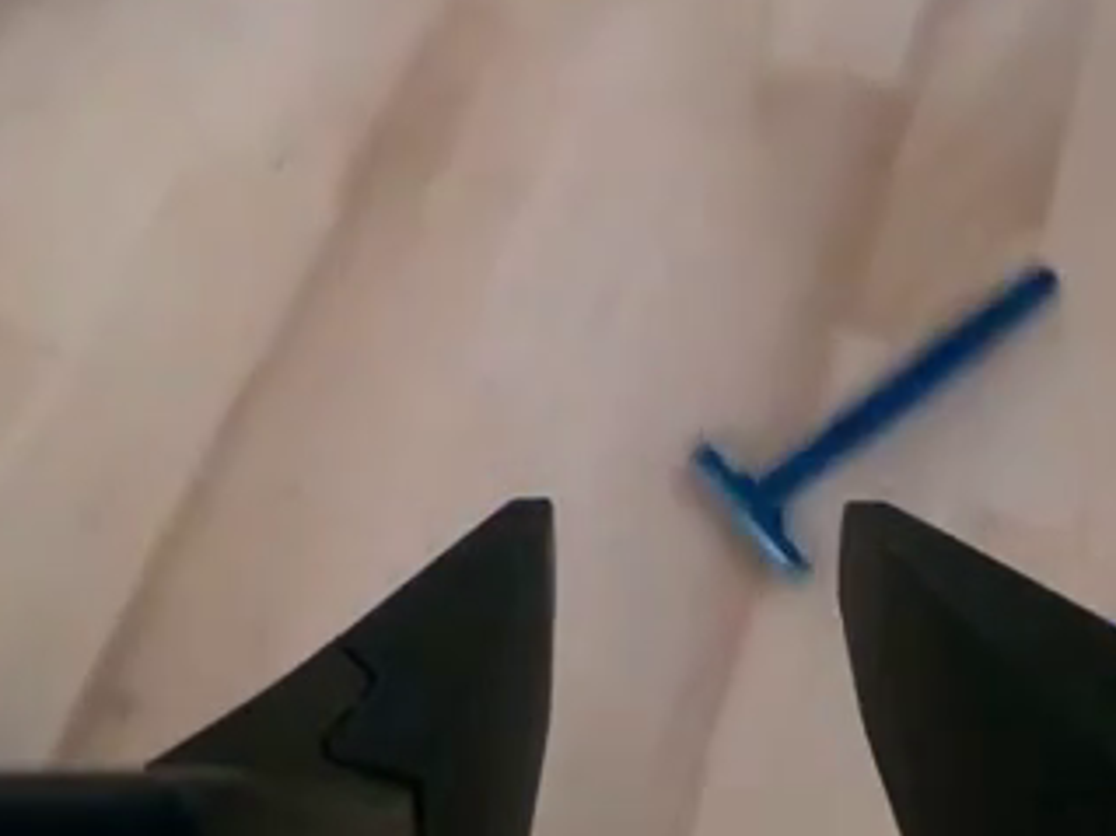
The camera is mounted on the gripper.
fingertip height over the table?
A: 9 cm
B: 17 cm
B

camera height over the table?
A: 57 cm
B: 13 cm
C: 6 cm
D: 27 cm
D

